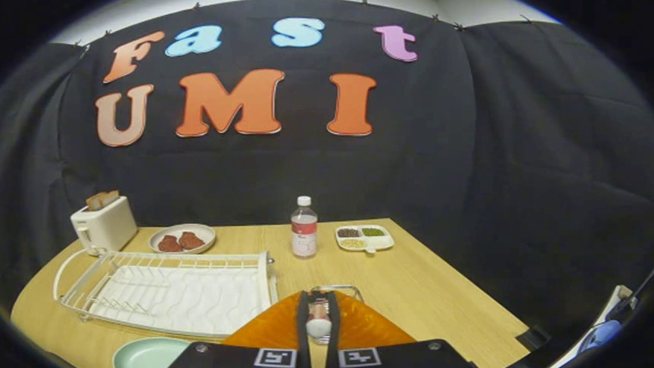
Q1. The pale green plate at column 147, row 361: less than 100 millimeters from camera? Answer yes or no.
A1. No.

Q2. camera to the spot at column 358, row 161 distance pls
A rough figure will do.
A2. The camera is 808 millimeters from the spot at column 358, row 161.

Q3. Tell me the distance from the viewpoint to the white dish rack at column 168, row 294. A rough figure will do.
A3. Estimated at 363 millimeters.

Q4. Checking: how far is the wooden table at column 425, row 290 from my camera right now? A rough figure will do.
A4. Close to 486 millimeters.

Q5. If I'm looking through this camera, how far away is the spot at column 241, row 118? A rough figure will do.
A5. 682 millimeters or so.

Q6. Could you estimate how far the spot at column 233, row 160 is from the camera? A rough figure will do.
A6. That's 709 millimeters.

